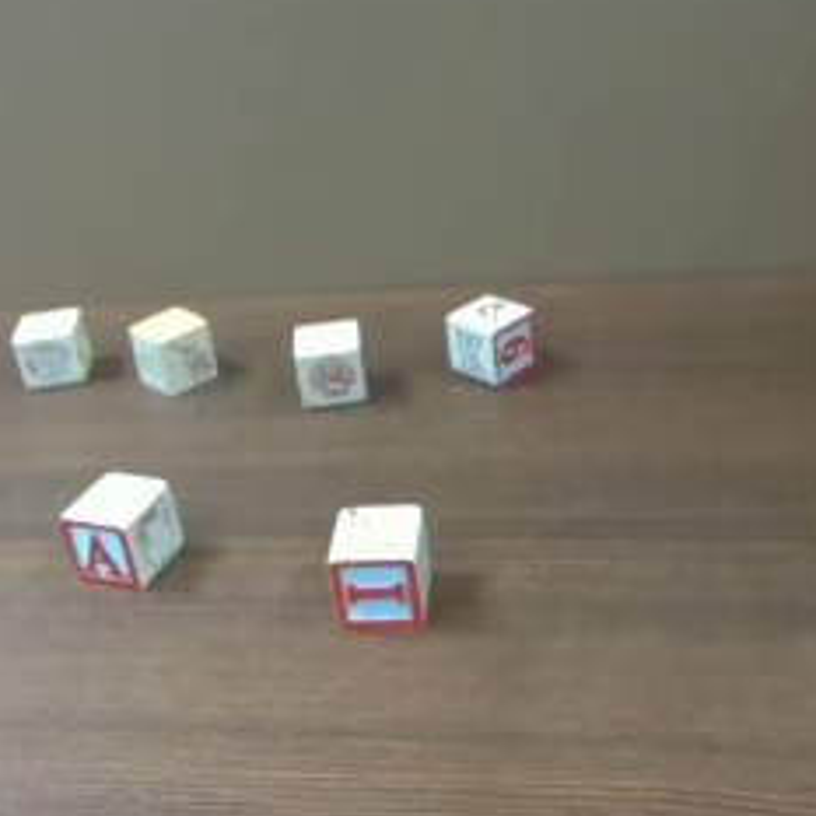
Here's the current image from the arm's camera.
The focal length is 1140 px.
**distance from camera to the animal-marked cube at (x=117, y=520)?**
0.408 m

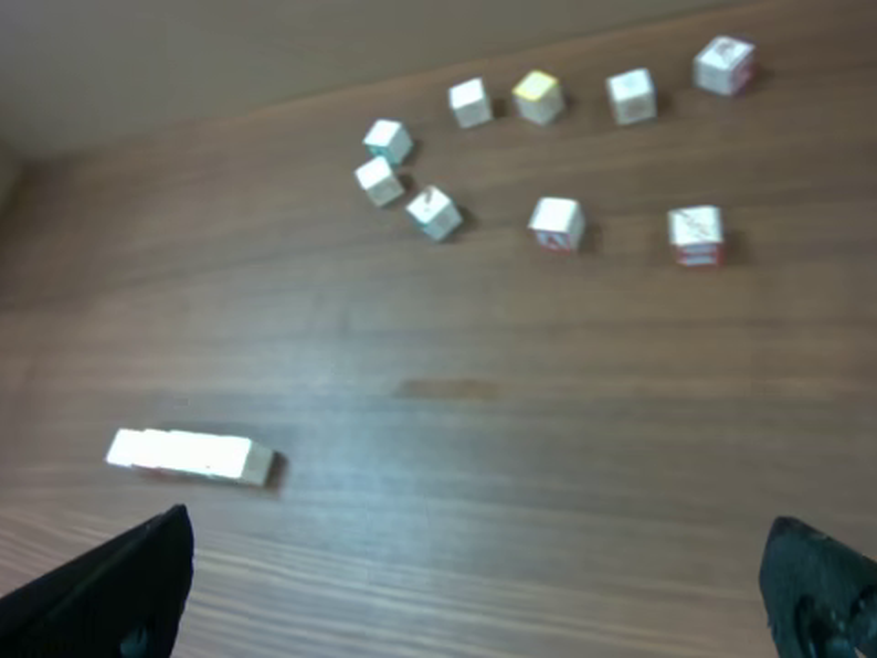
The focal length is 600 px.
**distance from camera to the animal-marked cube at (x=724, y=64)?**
0.470 m

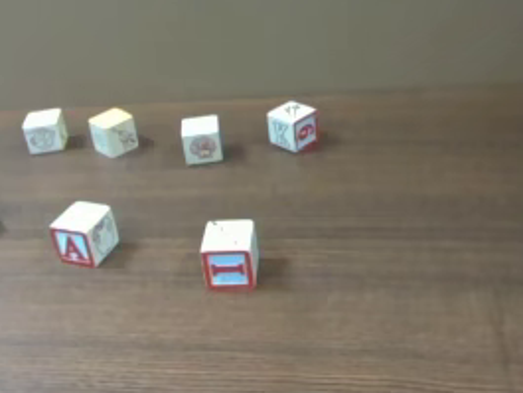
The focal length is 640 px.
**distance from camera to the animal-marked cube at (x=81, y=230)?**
0.407 m

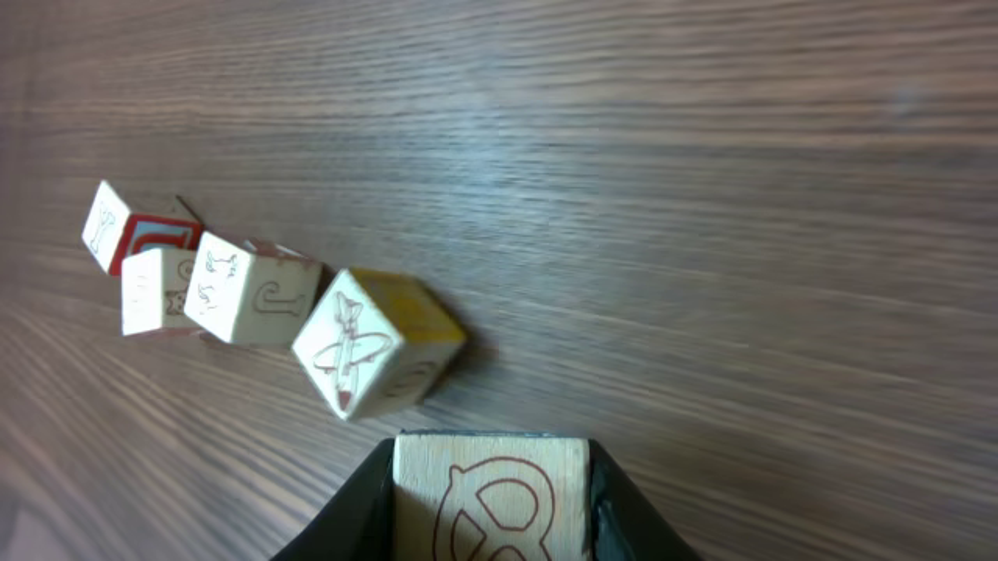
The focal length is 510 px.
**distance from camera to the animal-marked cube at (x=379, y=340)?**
0.128 m

